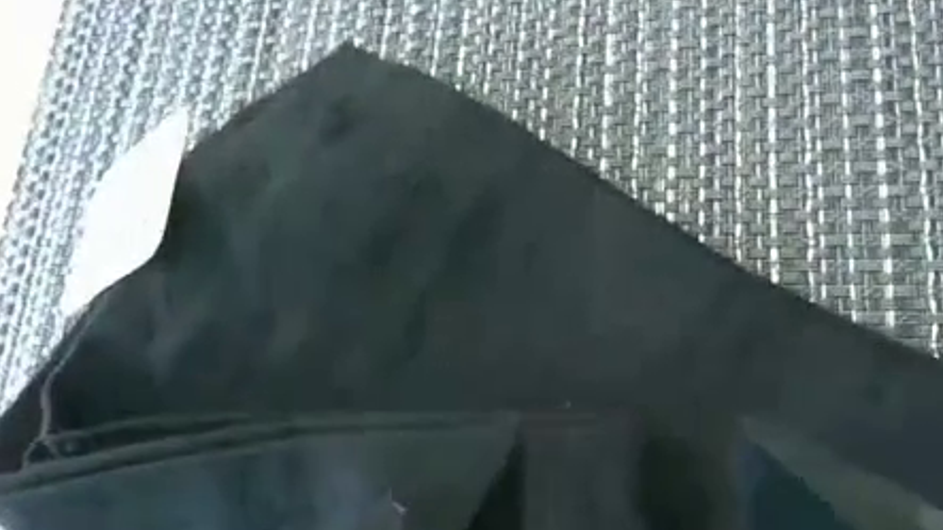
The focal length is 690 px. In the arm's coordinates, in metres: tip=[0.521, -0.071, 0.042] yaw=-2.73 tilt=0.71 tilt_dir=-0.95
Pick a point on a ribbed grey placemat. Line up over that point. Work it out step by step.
Ribbed grey placemat: pixel (924, 111)
Going straight down, the gripper lands at: (642, 464)
Error right in the image ≈ 0.061 m
Error up in the image ≈ 0.069 m
Image right, in the arm's axes = (cos(yaw), sin(yaw)) = (cos(-2.73), sin(-2.73)) = (-0.916, -0.400)
Image up, in the arm's axes = (-sin(yaw), cos(yaw)) = (0.400, -0.916)
Move = error right × image right + error up × image up = 0.061 × (-0.916, -0.400) + 0.069 × (0.400, -0.916) = (-0.028, -0.088) m
Goal = tip + move = (0.521, -0.071) + (-0.028, -0.088) = (0.493, -0.159) m
Distance to move = √((-0.028)² + (-0.088)²) = 0.092 m
Already lined up (within 0.02 m)? 0.092 ≥ 0.02, so no
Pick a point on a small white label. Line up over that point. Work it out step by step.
Small white label: pixel (124, 220)
Going straight down, the gripper lands at: (642, 464)
Error right in the image ≈ -0.129 m
Error up in the image ≈ 0.064 m
Image right, in the arm's axes = (cos(yaw), sin(yaw)) = (cos(-2.73), sin(-2.73)) = (-0.916, -0.400)
Image up, in the arm's axes = (-sin(yaw), cos(yaw)) = (0.400, -0.916)
Move = error right × image right + error up × image up = -0.129 × (-0.916, -0.400) + 0.064 × (0.400, -0.916) = (0.144, -0.007) m
Goal = tip + move = (0.521, -0.071) + (0.144, -0.007) = (0.665, -0.078) m
Distance to move = √(0.144² + (-0.007)²) = 0.144 m
Already lined up (within 0.02 m)? 0.144 ≥ 0.02, so no
